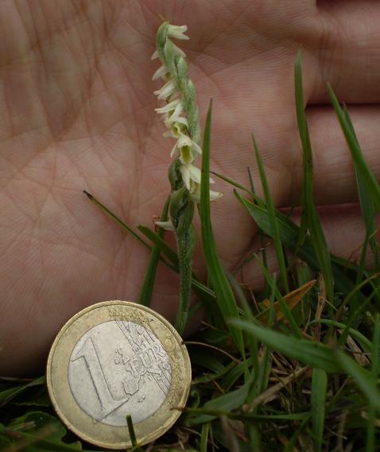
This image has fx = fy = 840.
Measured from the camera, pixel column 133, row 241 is 151 millimeters away.
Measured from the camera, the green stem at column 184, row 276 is 136 millimeters away.
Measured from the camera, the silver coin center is 136 millimeters away.
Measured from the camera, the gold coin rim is 132 millimeters away.
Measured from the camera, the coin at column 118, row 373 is 136 millimeters away.
